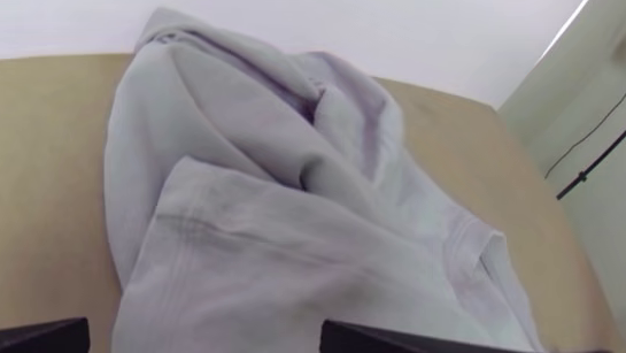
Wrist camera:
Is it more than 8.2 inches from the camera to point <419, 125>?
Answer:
Yes.
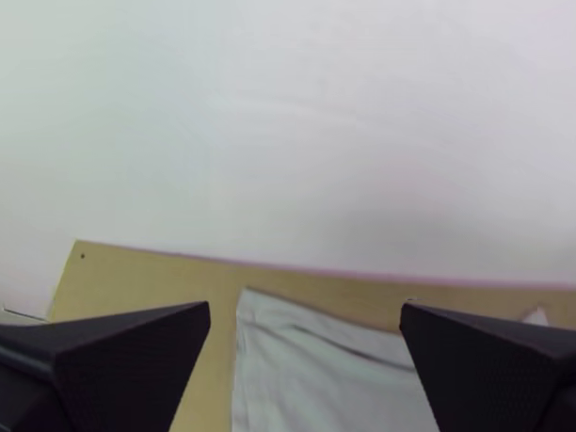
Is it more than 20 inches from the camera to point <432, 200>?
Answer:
No.
